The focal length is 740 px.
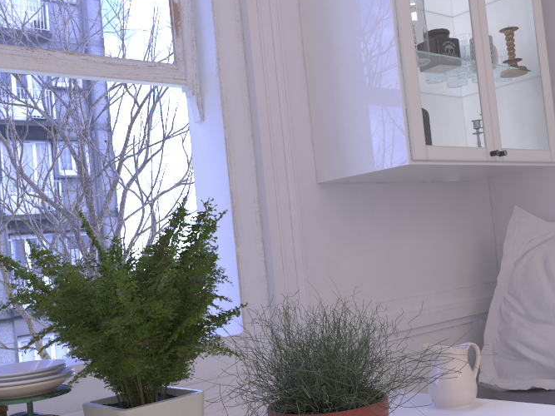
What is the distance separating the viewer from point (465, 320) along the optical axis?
8.96ft

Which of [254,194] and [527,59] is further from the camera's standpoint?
[527,59]

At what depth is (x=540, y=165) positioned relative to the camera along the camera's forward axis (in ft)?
8.16

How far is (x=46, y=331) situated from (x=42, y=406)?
66cm

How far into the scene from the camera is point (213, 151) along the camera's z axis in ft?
7.30

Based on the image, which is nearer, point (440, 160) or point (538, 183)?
point (440, 160)

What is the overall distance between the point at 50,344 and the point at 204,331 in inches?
10.4

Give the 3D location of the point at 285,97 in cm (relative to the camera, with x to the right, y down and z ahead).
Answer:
(3, -34, 228)

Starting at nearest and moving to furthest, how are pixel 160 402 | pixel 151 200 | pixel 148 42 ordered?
pixel 160 402, pixel 148 42, pixel 151 200

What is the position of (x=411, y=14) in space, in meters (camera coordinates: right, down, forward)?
(0.39, -0.56, 2.11)

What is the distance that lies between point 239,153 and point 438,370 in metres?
0.88

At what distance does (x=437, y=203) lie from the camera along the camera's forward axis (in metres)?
2.72

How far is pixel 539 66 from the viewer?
254 centimetres

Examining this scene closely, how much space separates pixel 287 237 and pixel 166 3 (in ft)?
2.59

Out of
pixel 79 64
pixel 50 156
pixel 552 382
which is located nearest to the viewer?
pixel 79 64

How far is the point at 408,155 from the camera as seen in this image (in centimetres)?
205

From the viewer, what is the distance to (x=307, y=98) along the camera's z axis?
7.74 ft

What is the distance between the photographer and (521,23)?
2493 mm

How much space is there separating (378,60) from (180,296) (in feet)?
3.59

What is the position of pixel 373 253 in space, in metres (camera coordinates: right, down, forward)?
(0.32, 0.15, 2.47)

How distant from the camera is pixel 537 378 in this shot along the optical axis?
2.46 meters

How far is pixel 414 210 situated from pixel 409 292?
0.30m

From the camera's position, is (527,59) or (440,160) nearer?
(440,160)
